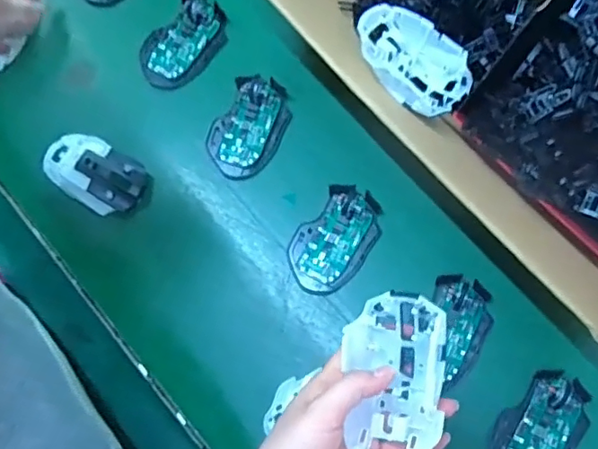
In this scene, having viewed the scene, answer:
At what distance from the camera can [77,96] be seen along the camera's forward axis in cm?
70.0

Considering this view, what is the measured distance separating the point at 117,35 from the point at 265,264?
0.336 meters

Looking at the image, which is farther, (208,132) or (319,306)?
(208,132)

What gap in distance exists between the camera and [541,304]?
0.535m

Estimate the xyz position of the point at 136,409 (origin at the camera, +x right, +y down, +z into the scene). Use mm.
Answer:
(-152, 179, 551)

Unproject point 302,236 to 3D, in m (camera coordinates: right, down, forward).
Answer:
(0.007, 0.014, 0.588)

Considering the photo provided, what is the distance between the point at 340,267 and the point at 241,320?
0.113m

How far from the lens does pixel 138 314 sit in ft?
1.966

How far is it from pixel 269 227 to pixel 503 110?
26.3 cm

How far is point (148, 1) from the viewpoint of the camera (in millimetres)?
725

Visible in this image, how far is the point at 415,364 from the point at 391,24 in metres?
0.318

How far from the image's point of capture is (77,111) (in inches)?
27.27

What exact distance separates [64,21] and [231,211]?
31.9 cm

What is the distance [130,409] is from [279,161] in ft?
0.957

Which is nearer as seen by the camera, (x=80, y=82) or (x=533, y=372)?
(x=533, y=372)

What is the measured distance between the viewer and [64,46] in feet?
2.368

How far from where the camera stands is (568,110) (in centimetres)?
44.9

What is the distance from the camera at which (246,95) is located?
0.641 metres

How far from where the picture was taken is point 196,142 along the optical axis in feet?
2.109

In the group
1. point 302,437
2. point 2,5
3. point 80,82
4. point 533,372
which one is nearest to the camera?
point 302,437

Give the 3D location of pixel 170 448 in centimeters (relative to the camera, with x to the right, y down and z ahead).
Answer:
(-11.8, 21.3, 53.5)

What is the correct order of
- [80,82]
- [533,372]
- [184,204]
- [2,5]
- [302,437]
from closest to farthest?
[302,437], [2,5], [533,372], [184,204], [80,82]

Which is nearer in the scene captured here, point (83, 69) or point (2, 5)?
point (2, 5)
